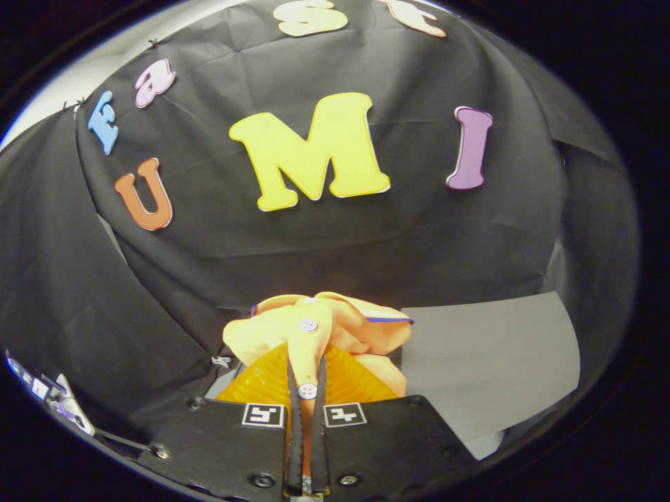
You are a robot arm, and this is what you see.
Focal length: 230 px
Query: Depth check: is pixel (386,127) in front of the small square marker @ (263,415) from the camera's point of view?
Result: No
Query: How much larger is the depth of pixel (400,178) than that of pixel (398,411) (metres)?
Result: 0.498
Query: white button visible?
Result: Yes
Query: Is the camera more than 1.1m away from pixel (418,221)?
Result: No
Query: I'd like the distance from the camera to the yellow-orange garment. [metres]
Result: 0.124
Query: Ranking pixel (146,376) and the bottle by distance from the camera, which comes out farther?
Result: Not in the image
